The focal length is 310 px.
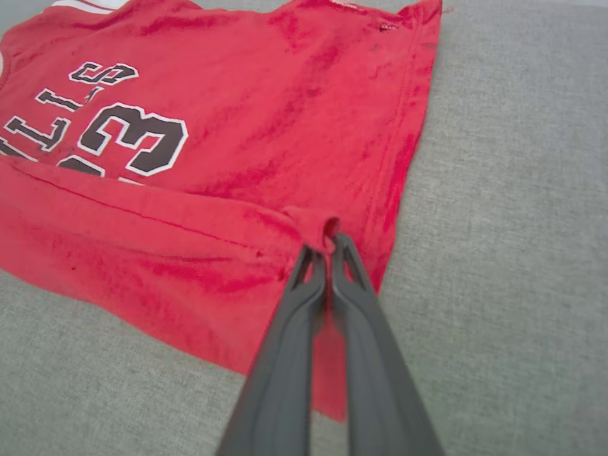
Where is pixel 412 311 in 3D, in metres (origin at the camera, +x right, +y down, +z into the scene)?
(0.049, 0.038, 0.138)

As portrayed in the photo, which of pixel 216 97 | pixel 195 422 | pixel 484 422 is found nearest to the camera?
pixel 484 422

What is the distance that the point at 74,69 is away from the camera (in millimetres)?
261

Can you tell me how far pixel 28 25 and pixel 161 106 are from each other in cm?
23.1

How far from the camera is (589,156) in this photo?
156mm

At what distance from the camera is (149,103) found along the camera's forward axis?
220mm

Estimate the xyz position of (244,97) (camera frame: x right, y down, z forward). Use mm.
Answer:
(-40, -88, 208)

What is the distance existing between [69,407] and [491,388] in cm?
19.5

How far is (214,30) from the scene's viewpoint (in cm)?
25.5

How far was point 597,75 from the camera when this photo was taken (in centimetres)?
18.0

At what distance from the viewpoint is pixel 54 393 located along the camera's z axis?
0.515 ft

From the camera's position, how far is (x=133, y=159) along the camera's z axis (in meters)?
0.200

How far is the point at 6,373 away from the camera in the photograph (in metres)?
0.166

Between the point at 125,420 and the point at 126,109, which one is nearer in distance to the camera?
the point at 125,420

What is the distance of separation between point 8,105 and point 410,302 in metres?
0.340

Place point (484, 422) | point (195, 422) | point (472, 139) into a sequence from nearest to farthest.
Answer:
point (484, 422)
point (195, 422)
point (472, 139)

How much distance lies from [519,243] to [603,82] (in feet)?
0.448

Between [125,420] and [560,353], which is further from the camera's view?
[125,420]

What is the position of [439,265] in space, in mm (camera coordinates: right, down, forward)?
(65, 18, 144)

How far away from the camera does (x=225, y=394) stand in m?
0.140

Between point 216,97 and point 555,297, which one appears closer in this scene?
point 555,297

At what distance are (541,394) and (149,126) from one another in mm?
257
